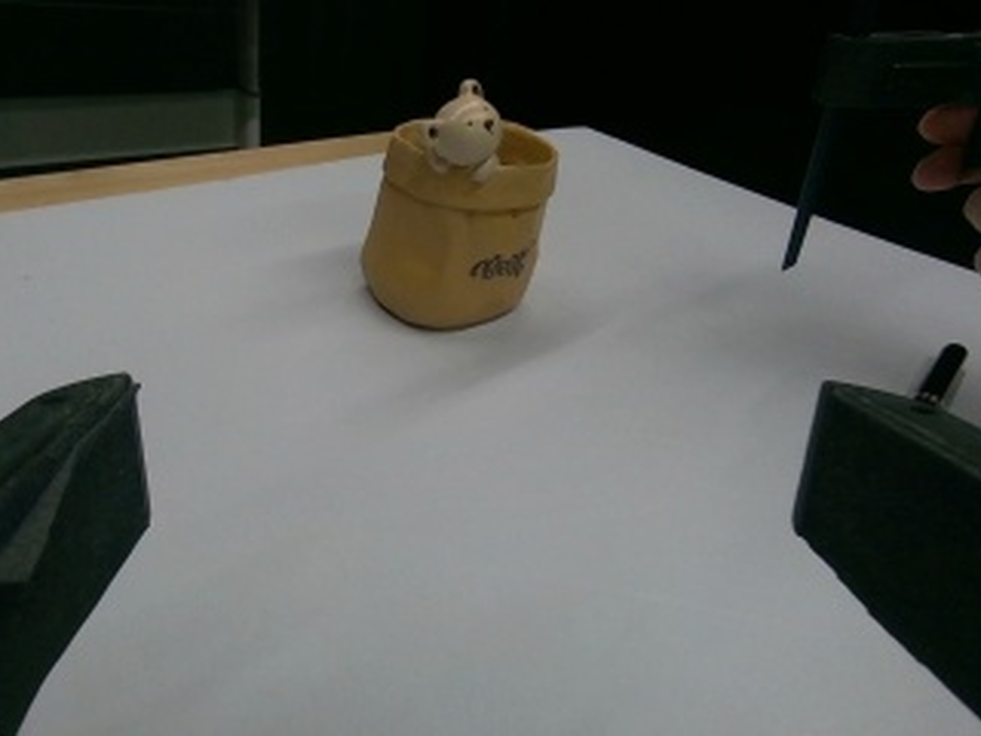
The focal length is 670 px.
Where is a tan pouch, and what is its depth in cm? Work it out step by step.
Location: (449, 253)
Edge pixels: (377, 202), (538, 242)
Size in pixels = sqrt((538 - 377)**2 + (242 - 202)**2) = 166 px
Physical size ~ 7.6 cm
Depth = focal length * physical size / size in pixels = 670 * 7.6 / 166 = 30.7 cm
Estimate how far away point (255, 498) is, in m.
0.216
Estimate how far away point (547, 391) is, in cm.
28.6
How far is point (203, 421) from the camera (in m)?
0.242
